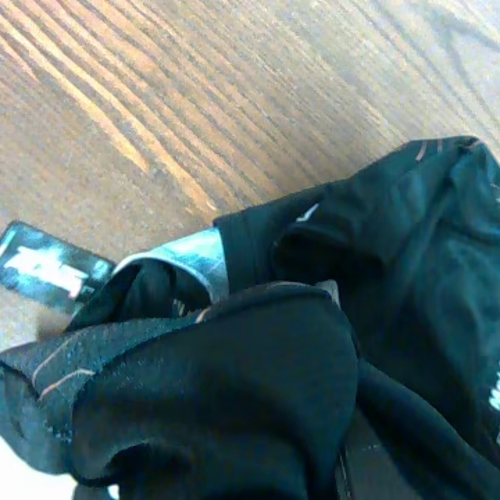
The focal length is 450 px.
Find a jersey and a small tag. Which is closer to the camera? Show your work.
Jersey: at (493, 320), depth ≈ 27.8 cm
Small tag: at (42, 264), depth ≈ 21.4 cm
Compare the depths: 21.4 < 27.8
Closer to the camera: small tag
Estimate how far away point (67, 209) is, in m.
0.23
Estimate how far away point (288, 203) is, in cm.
25.3
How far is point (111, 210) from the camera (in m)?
0.23
